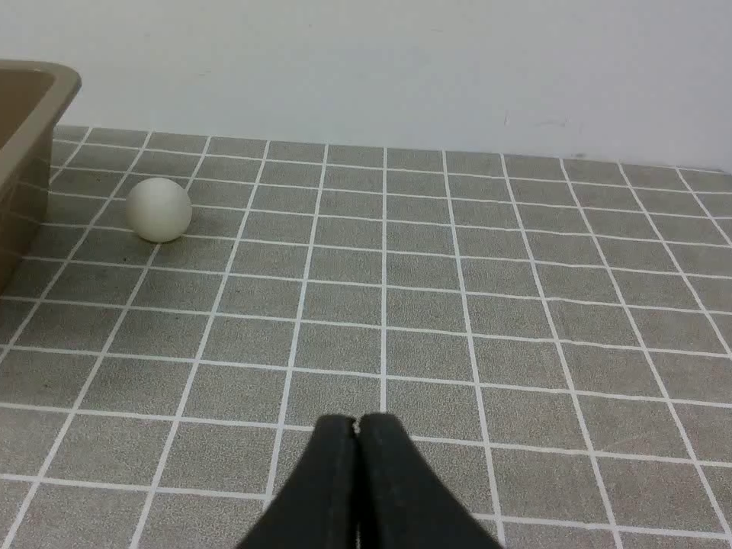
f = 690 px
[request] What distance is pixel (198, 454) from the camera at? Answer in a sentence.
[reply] Relative to the camera, pixel (198, 454) sits at a depth of 12.7 in.
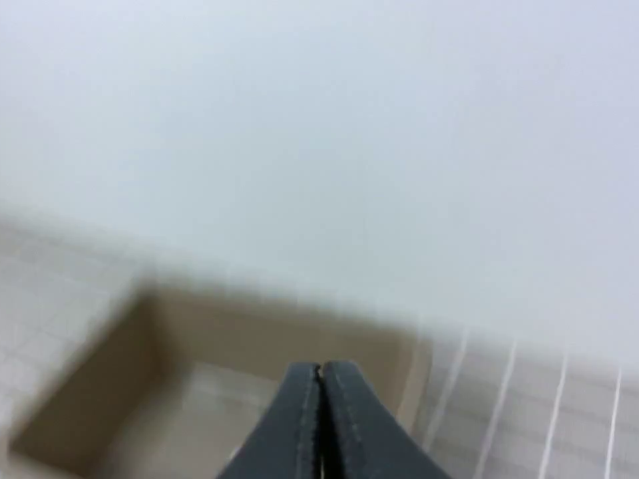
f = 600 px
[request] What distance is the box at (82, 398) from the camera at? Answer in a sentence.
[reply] Relative to the camera, the box at (82, 398) sits at a depth of 19.6 in.
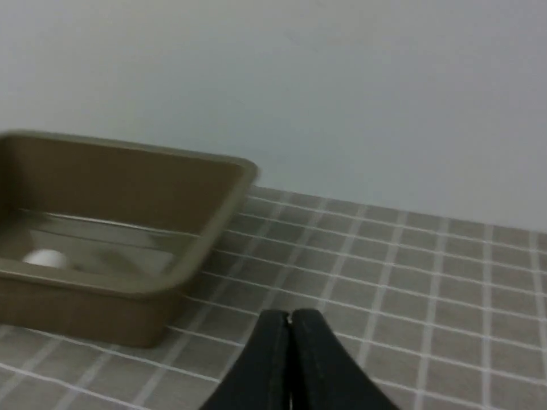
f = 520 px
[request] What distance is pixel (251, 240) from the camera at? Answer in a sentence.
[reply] Relative to the camera, pixel (251, 240) sits at a depth of 21.1 in.
